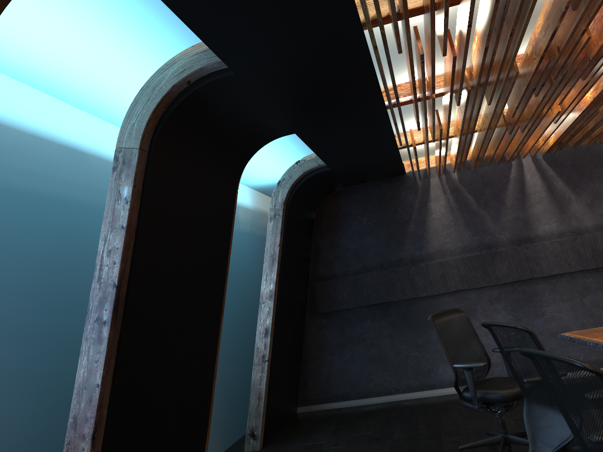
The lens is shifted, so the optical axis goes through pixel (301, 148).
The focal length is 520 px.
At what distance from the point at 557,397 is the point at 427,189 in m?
5.62

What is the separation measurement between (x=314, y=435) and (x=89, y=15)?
207 inches

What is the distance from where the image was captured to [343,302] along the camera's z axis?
7.56 meters

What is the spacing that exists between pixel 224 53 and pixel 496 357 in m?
5.97

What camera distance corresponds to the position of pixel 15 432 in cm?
333

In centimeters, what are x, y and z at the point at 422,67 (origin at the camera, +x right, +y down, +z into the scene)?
(82, -55, 352)

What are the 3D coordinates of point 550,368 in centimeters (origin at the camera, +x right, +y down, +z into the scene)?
(98, 86, 202)

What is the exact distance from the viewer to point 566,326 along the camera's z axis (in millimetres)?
6816

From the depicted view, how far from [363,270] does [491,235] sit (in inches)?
74.4

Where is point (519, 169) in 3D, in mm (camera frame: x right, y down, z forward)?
(3122, 296, 7411)

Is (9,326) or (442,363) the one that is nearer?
(9,326)

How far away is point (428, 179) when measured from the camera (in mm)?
7688

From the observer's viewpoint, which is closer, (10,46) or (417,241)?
(10,46)

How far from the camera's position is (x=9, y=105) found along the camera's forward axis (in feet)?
12.9

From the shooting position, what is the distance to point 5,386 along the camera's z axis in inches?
131

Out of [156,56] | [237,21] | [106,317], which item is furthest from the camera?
[156,56]

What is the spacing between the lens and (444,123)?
210 inches

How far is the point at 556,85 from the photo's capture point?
4.36 metres

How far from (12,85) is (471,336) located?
4561mm

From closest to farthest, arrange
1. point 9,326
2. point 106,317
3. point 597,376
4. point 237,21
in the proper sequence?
1. point 597,376
2. point 237,21
3. point 106,317
4. point 9,326

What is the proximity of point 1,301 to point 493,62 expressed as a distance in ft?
12.3

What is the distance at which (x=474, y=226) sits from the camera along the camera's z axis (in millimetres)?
7378

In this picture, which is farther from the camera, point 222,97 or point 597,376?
point 222,97
